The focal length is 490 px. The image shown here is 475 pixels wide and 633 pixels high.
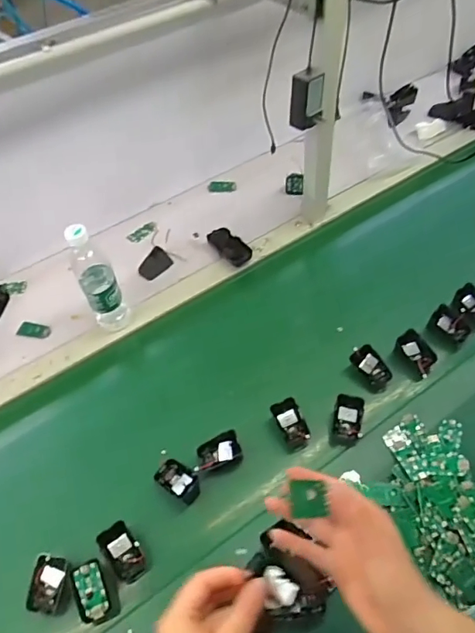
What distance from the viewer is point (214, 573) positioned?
1.360ft

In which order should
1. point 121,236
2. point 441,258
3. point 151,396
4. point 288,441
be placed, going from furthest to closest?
point 121,236 → point 151,396 → point 441,258 → point 288,441

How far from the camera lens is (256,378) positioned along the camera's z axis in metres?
0.952

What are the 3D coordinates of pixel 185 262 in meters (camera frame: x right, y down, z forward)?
(-0.108, -0.111, 1.015)

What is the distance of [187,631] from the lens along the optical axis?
1.237ft

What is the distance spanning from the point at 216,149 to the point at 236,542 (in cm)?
80.6

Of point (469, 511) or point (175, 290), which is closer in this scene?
point (469, 511)

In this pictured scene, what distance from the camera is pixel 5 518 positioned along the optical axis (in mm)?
902

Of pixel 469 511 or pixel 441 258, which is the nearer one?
pixel 469 511

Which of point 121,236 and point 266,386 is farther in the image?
point 121,236

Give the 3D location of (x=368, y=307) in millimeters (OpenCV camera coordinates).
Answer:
(237, -16, 883)

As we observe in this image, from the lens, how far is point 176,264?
3.324 feet

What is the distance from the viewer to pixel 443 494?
2.257 feet

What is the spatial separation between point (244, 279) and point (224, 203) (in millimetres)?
246

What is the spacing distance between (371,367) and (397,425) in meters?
0.105

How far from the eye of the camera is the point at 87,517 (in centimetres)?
95.2

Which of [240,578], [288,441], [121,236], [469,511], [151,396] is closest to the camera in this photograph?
[240,578]

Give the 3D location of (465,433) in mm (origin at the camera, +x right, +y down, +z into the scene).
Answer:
(359, 185, 771)

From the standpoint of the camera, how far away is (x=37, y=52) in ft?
2.577

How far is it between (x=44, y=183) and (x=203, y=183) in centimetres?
35.2

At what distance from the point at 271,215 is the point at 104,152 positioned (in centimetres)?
38.5

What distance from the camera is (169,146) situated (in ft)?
3.561

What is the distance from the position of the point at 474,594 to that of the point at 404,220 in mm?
620
